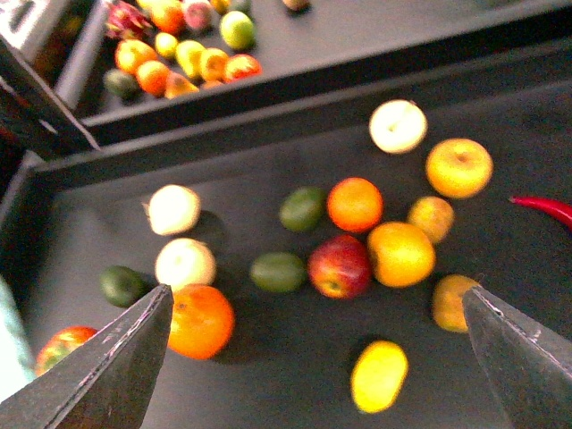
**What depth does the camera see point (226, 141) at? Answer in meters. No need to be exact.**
0.69 metres

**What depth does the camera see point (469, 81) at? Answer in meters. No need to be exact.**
0.62 metres

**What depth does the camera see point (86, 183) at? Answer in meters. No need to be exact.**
0.75 metres

